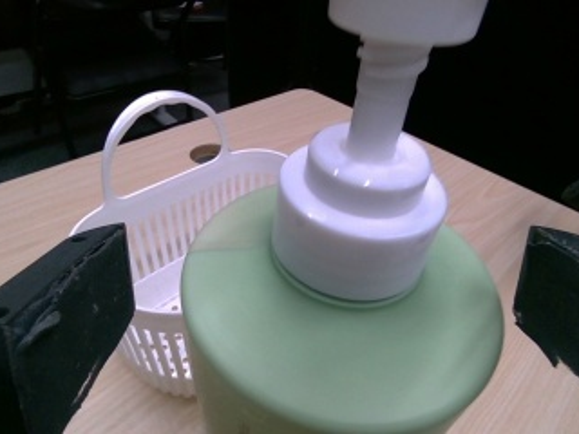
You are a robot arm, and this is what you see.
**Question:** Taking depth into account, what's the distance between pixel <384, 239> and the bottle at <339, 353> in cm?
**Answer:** Roughly 2.5 centimeters.

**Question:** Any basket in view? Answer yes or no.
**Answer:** Yes.

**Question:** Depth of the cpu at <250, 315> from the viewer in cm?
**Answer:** The camera can't see the cpu from here.

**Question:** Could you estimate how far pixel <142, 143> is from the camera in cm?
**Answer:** Roughly 48.6 centimeters.

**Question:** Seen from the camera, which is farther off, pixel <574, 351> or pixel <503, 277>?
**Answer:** Pixel <503, 277>.

